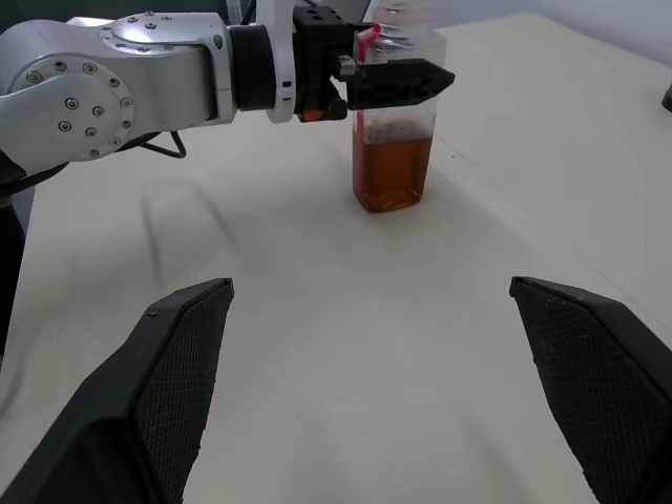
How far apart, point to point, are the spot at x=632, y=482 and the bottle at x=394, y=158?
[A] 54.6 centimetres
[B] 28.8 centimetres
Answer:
[B] 28.8 centimetres
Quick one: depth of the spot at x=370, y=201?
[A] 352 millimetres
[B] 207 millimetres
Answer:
[A] 352 millimetres
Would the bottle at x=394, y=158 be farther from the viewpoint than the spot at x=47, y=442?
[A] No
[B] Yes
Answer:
[B] Yes
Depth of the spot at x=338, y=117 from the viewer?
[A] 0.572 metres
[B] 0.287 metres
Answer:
[B] 0.287 metres
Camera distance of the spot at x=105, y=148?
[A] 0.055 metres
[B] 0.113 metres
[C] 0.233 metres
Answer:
[C] 0.233 metres
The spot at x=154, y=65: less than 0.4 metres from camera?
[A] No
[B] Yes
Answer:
[B] Yes
